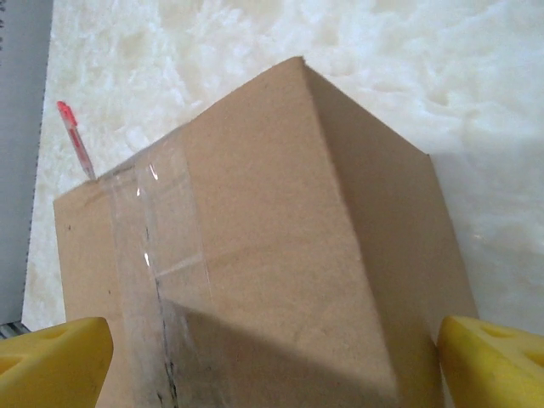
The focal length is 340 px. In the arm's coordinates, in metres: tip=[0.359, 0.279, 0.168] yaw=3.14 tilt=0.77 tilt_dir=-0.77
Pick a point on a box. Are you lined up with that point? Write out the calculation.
Box: pixel (272, 256)
Spot straight below the gripper: (274, 333)
Offset right in the image: about 0.007 m
Offset up in the image: about 0.023 m
Image right, in the arm's axes = (cos(yaw), sin(yaw)) = (cos(3.14), sin(3.14)) = (-1.000, 0.002)
Image up, in the arm's axes = (-sin(yaw), cos(yaw)) = (-0.002, -1.000)
Move = offset right * image right + offset up * image up = 0.007 * (-1.000, 0.002) + 0.023 * (-0.002, -1.000) = (-0.007, -0.023) m
New position = tip + move = (0.359, 0.279) + (-0.007, -0.023) = (0.352, 0.256) m
Distance to move = sqrt((-0.007)^2 + (-0.023)^2) = 0.024 m
Lined up (within 0.02 m)? 0.024 >= 0.02, so no
